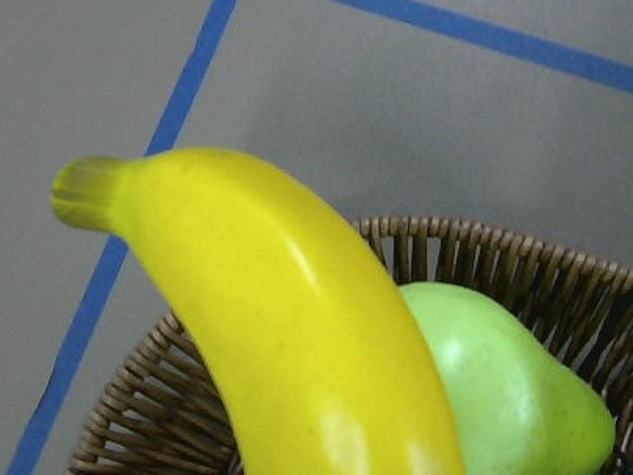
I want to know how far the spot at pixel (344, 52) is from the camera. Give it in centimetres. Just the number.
29.3
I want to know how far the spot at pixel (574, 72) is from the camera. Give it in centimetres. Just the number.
28.0
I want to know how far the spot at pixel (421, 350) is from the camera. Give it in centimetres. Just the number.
13.4
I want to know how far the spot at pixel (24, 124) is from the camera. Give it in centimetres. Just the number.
30.5
